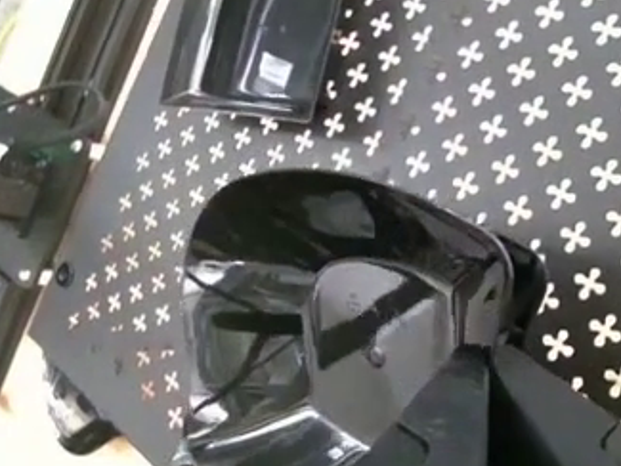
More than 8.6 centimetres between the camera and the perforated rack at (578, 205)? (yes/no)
yes

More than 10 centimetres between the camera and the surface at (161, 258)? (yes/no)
yes

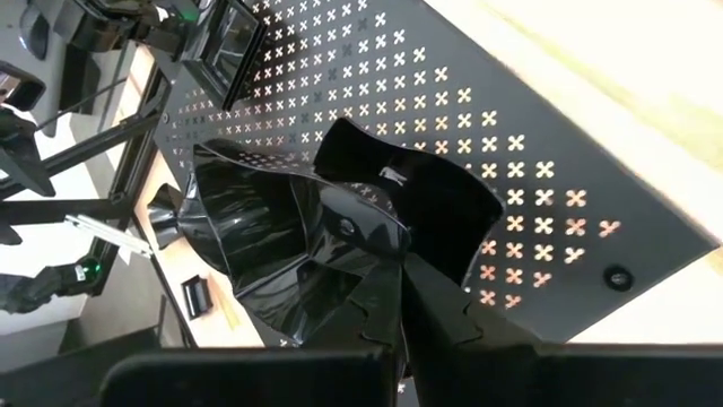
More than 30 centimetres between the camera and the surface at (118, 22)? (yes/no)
yes

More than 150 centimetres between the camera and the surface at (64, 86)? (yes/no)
no

